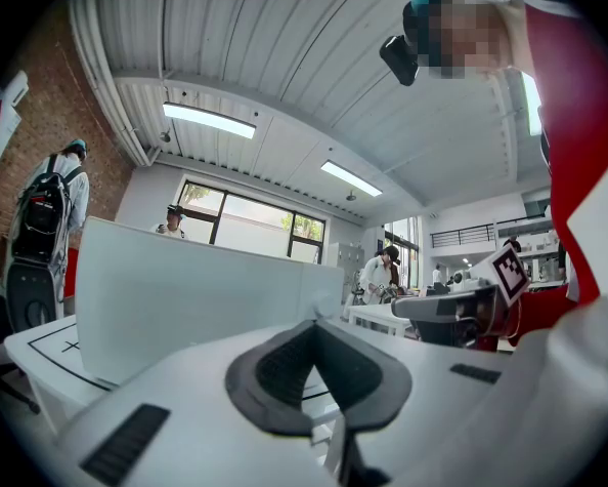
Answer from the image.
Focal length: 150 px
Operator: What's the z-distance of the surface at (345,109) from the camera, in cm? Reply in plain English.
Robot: From the lens, the surface at (345,109) is about 136.1 cm away.
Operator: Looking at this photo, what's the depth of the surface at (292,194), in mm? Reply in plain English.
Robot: The distance from the camera to the surface at (292,194) is 3211 mm.
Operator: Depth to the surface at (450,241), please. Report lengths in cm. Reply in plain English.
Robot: Along the camera's viewing axis, the surface at (450,241) is 440.0 cm out.
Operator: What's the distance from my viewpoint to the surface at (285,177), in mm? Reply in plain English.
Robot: The range from the camera to the surface at (285,177) is 2825 mm.
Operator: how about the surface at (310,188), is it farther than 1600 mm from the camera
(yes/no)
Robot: Yes.
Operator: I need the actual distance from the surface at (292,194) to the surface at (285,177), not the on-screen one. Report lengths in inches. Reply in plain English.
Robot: In the real scene, the surface at (292,194) and the surface at (285,177) are separated by 17.8 in, point to point.
